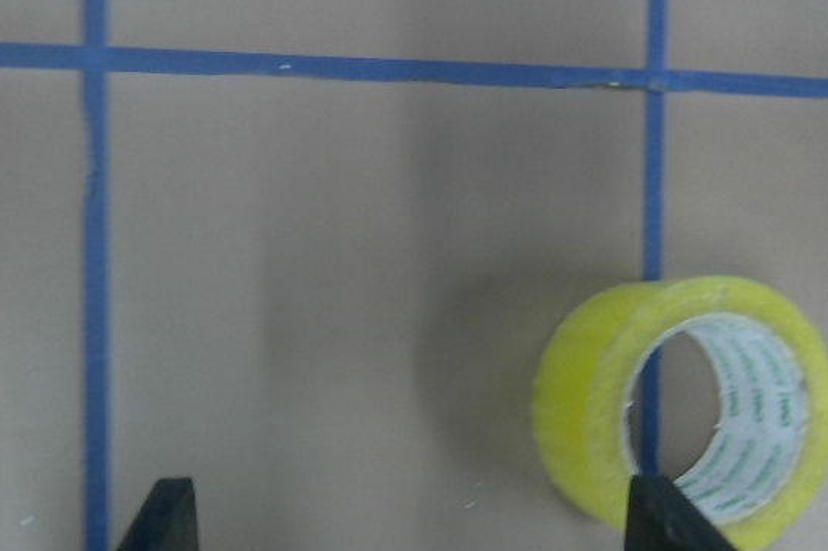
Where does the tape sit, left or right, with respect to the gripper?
Right

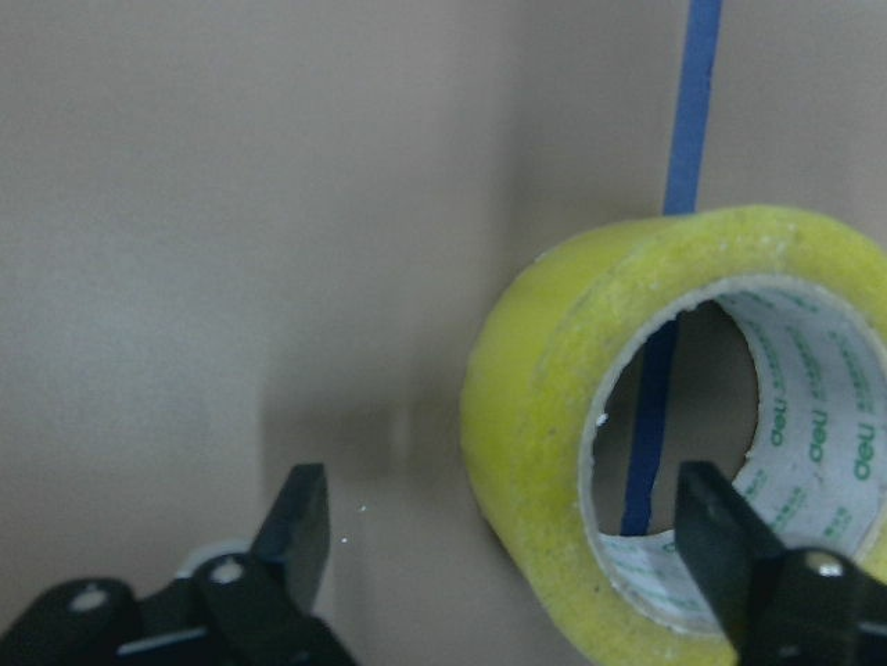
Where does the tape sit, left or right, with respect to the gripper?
Right

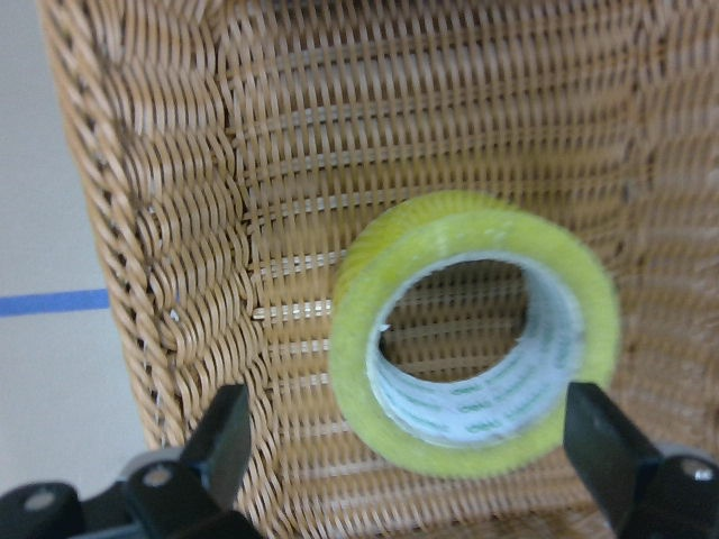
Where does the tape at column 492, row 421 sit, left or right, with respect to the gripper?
Right

